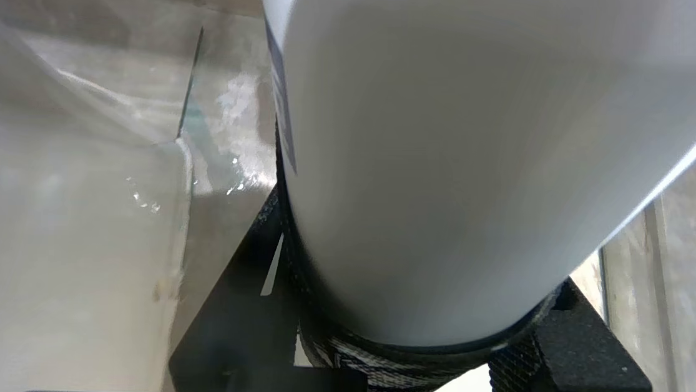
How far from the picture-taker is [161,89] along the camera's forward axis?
0.36 m

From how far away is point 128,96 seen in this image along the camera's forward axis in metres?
0.36

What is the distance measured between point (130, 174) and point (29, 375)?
16.2cm

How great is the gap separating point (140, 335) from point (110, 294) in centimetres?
3.9

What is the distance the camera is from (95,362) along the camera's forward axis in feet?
0.94

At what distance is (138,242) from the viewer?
12.57 inches

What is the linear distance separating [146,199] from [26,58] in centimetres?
17.2

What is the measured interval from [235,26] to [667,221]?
0.47 m

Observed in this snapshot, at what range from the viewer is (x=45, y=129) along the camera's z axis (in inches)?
13.20

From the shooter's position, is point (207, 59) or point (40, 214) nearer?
point (40, 214)

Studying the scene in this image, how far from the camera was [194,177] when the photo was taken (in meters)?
0.34

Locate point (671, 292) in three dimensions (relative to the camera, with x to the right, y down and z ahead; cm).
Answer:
(30.2, 9.0, 36.6)

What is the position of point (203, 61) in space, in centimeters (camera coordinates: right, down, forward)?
(-13.7, -12.7, 37.9)

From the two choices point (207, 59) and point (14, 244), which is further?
point (207, 59)

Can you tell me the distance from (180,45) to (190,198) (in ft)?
0.50

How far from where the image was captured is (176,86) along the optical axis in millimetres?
366

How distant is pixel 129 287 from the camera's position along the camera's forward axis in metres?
0.31

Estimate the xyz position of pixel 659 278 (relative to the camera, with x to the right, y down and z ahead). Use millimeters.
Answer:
(290, 77, 366)

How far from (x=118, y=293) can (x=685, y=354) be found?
484 mm

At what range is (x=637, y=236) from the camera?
0.37 meters

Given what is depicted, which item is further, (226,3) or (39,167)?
(226,3)
